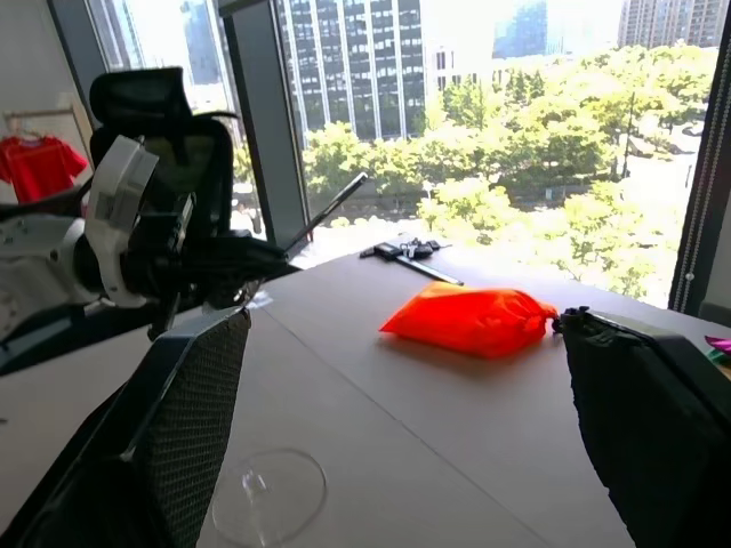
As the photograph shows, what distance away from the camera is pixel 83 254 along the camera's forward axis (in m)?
0.310

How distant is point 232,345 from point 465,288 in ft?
1.657

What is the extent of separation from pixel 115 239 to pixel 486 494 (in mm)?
342

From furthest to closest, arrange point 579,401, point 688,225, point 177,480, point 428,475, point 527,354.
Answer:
1. point 688,225
2. point 527,354
3. point 428,475
4. point 579,401
5. point 177,480

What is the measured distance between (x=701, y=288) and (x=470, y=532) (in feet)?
1.980

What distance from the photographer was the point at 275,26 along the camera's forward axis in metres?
1.516

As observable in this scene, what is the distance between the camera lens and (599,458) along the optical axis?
0.084 metres

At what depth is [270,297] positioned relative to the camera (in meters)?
0.763

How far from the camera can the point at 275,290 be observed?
2.576 ft

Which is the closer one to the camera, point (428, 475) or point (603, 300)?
point (428, 475)

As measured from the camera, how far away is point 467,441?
1.390 feet

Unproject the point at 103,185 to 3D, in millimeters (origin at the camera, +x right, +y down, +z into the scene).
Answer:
(-166, -60, 287)

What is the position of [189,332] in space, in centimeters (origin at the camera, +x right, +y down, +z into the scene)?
(-3.0, 0.9, 7.8)

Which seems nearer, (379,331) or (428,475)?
(428,475)

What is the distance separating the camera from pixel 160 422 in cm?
6.2

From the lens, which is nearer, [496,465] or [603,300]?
[496,465]

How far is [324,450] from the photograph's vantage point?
430 mm

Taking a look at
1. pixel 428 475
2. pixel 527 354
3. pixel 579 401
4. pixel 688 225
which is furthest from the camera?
pixel 688 225

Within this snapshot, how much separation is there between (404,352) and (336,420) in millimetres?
137

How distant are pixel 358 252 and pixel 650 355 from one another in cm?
81.4

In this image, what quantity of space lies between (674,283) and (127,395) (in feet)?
2.824

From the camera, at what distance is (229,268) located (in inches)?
12.56

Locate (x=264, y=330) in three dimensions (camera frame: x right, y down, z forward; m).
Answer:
(-0.142, 0.075, 0.657)
